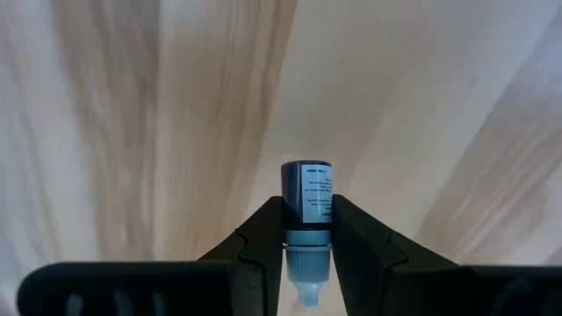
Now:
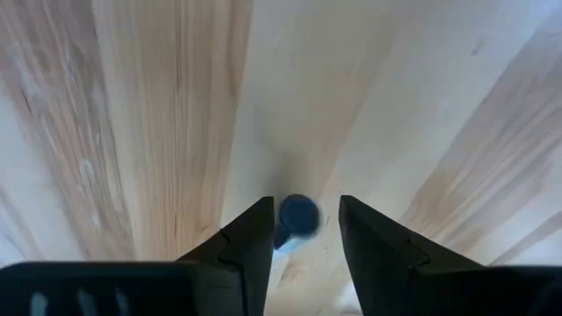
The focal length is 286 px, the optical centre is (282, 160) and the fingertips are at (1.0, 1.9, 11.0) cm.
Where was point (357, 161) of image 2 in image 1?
[370, 180]
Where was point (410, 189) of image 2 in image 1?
[418, 214]
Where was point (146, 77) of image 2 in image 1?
[191, 103]
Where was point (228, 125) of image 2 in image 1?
[257, 141]
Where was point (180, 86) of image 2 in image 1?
[219, 111]
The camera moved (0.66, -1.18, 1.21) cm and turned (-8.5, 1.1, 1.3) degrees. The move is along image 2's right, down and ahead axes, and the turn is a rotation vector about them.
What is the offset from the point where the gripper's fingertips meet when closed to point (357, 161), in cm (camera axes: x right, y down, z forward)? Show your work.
Match in image 1: (370, 180)
Lens distortion: small
With the camera's turn undone = (370, 180) rotated by (8.5, -1.1, -1.3) degrees = (364, 136)
Parallax in y = 136 − 161 = -25 px
Pixels from centre = 136 − 160 = -24 px
Depth = (focal length × move down − pixels from centre × move ahead) ÷ parallax = (286 × (-1.18) − (-24) × 1.21) ÷ (-25) = (-337.48 − (-29.04)) ÷ (-25) = -308.44 ÷ (-25) = 12.3 cm
Right of the camera = (x − centre x) × depth ÷ focal length = (357 − 282) × 12.3 ÷ 286 = 3.2 cm
Down from the camera = (y − centre y) × depth ÷ focal length = (161 − 160) × 12.3 ÷ 286 = 0.0 cm
From the fingertips = (right, down, depth) − fingertips = (3.2, 0.0, 12.3) − (1.0, 1.9, 11.0) = (2.2, -1.9, 1.3) cm
Is that point where the fingertips would close? no
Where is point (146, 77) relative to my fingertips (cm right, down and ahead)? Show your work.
Match in image 1: (191, 103)
Lens distortion: small
With the camera's turn undone = (191, 103) rotated by (8.5, -1.1, -1.3) degrees = (179, 59)
Parallax in x = 179 − 146 = 33 px
Pixels from centre = 179 − 282 = -103 px
Depth = (focal length × move right − pixels from centre × move ahead) ÷ parallax = (286 × 0.66 − (-103) × 1.21) ÷ 33 = (188.76 − (-124.63)) ÷ 33 = 313.39 ÷ 33 = 9.5 cm
Right of the camera = (x − centre x) × depth ÷ focal length = (146 − 282) × 9.5 ÷ 286 = -4.5 cm
Down from the camera = (y − centre y) × depth ÷ focal length = (77 − 160) × 9.5 ÷ 286 = -2.8 cm
From the fingertips = (right, down, depth) − fingertips = (-4.5, -2.8, 9.5) − (1.0, 1.9, 11.0) = (-5.5, -4.7, -1.5) cm
Is that point where the fingertips would close? no
